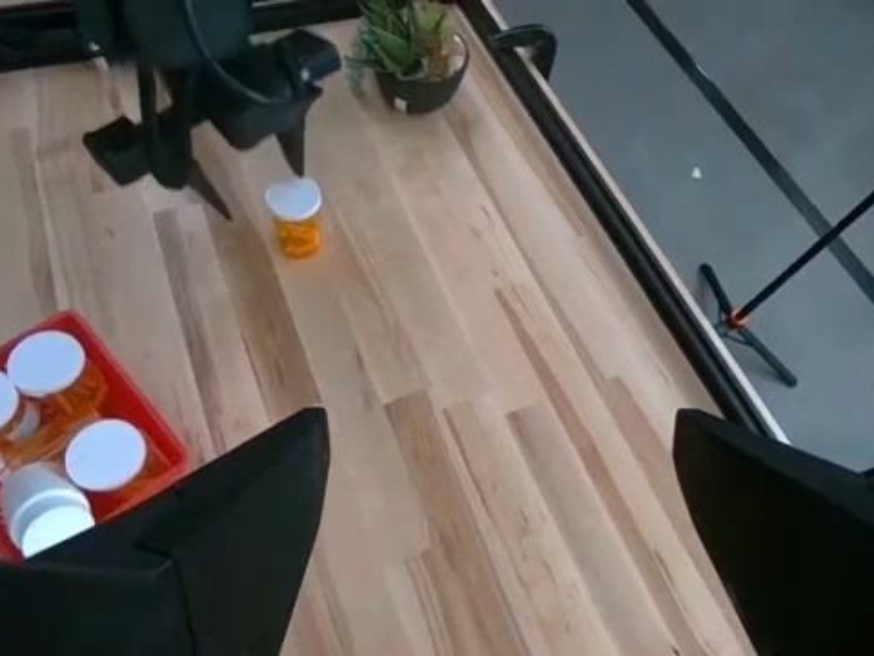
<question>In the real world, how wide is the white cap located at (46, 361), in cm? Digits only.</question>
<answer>4.4</answer>
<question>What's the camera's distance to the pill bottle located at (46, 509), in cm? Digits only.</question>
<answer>33.5</answer>
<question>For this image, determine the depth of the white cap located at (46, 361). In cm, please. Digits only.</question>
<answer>36.9</answer>
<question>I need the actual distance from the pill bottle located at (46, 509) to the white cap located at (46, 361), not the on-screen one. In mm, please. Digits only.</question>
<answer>92</answer>
